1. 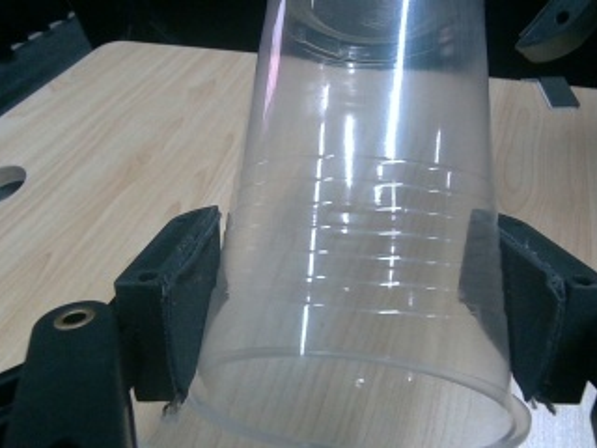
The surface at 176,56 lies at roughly 459 mm from the camera.
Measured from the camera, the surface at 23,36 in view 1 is 2028 mm away.
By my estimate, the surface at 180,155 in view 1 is 338 mm from the camera.
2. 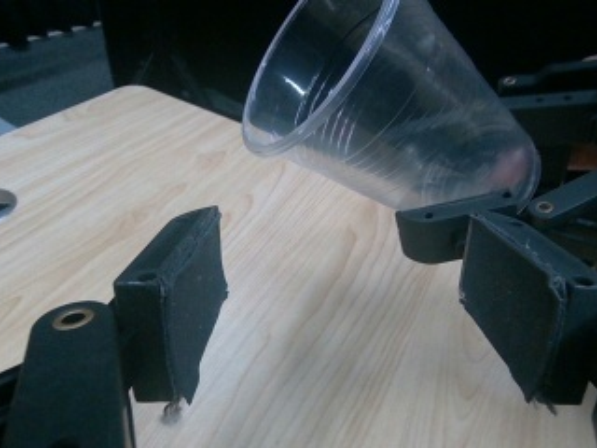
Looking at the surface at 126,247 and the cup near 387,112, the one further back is the surface at 126,247.
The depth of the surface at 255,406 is 238 mm.
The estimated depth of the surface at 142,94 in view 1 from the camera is 413 mm.
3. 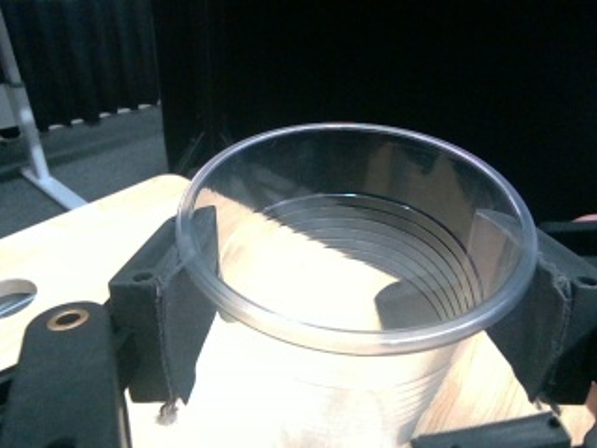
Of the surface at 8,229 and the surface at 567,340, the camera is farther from the surface at 8,229.
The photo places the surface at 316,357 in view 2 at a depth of 266 mm.
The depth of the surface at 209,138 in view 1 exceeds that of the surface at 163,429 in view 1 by 154 mm.
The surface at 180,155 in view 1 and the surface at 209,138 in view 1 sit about 30 mm from each other.
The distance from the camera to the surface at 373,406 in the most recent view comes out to 75 mm.
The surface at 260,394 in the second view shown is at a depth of 243 mm.
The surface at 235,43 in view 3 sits 1330 mm from the camera.
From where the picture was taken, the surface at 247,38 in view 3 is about 1296 mm away.
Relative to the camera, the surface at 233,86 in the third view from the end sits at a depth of 403 mm.
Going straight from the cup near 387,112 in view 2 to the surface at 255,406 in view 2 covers 194 mm.
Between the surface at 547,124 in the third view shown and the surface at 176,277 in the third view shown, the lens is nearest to the surface at 176,277 in the third view shown.
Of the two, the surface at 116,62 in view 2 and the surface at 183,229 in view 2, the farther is the surface at 116,62 in view 2.
